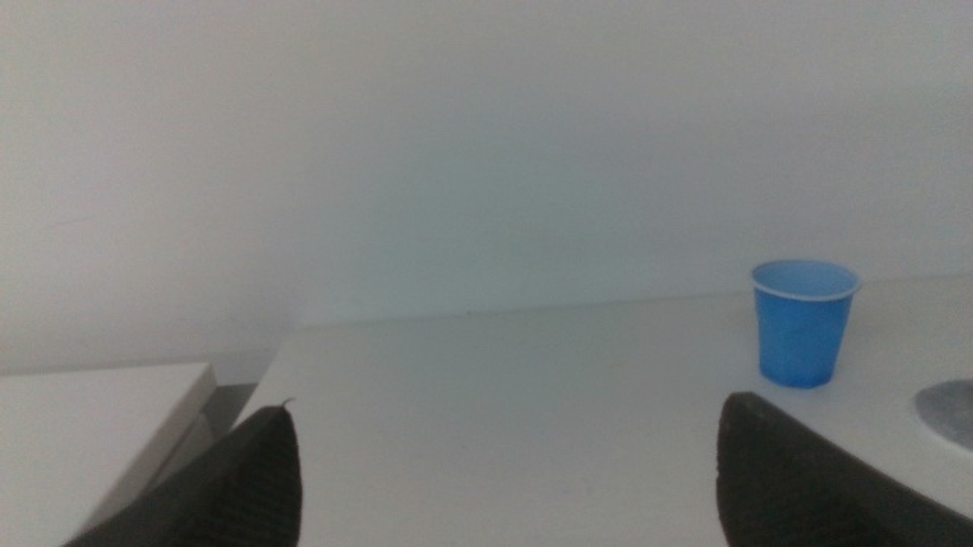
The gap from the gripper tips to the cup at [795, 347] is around 418 mm.
